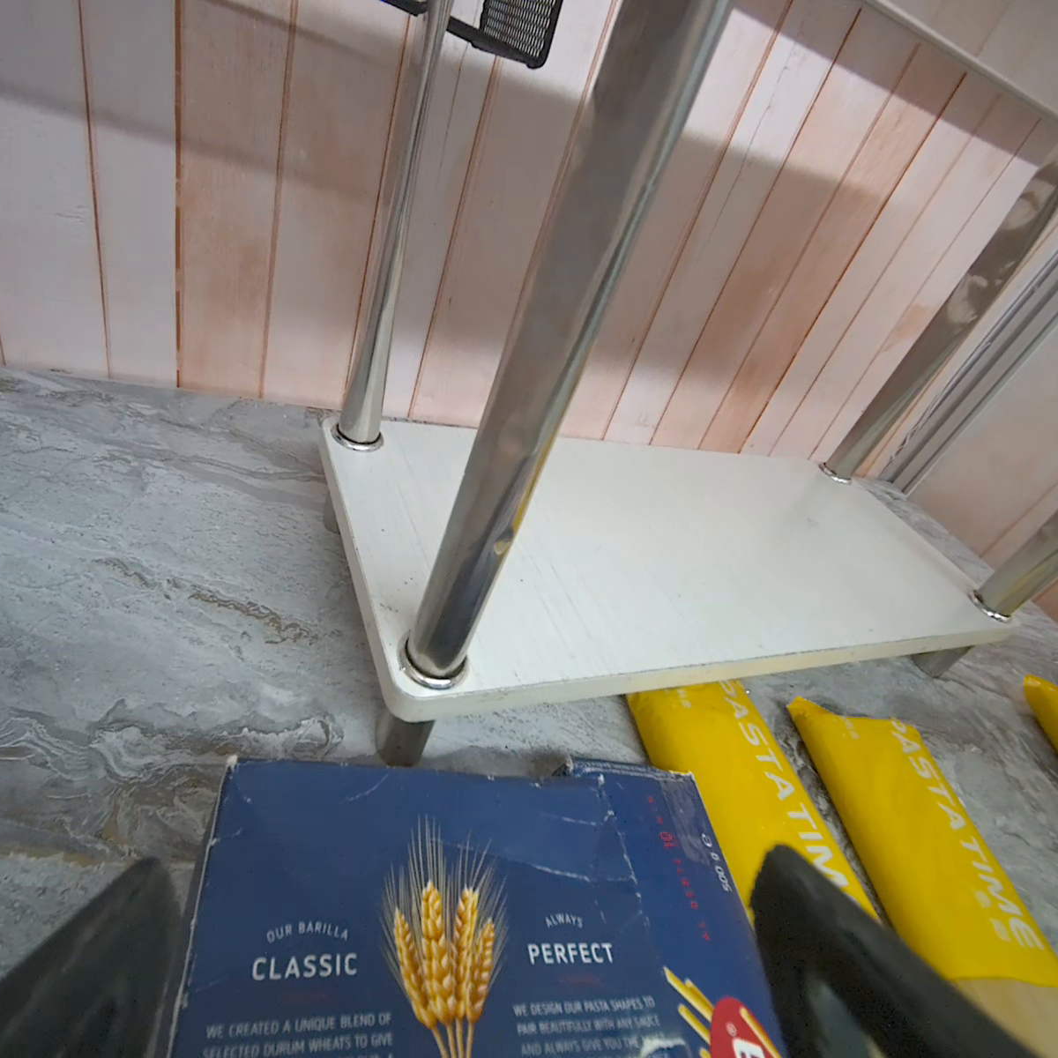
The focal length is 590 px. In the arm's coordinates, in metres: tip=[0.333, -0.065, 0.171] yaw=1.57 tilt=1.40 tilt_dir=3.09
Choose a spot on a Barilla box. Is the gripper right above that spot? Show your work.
Barilla box: pixel (418, 916)
Where the gripper would land: (372, 1048)
Error right in the image ≈ 0.010 m
Error up in the image ≈ 0.030 m
Image right, in the arm's axes = (cos(yaw), sin(yaw)) = (cos(1.57), sin(1.57)) = (0.001, 1.000)
Image up, in the arm's axes = (-sin(yaw), cos(yaw)) = (-1.000, 0.001)
Move = error right * image right + error up * image up = 0.010 * (0.001, 1.000) + 0.030 * (-1.000, 0.001) = (-0.030, 0.010) m
Target = tip + move = (0.333, -0.065) + (-0.030, 0.010) = (0.303, -0.055) m
Length of the move = sqrt((-0.030)^2 + 0.010^2) = 0.032 m
Lined up (within 0.02 m)? 0.032 >= 0.02, so no
